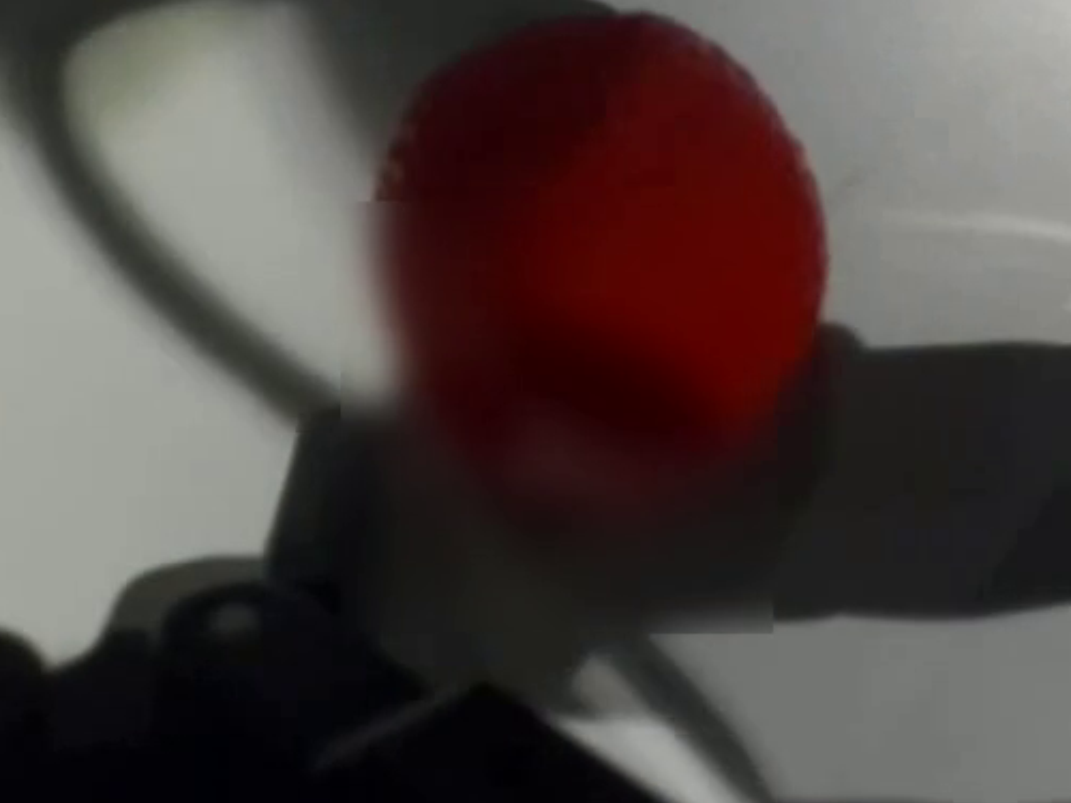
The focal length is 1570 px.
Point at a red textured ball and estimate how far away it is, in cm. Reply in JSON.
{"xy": [602, 240], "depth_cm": 13.2}
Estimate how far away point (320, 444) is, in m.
0.14
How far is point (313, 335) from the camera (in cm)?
17.6
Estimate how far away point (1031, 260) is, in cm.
17.4
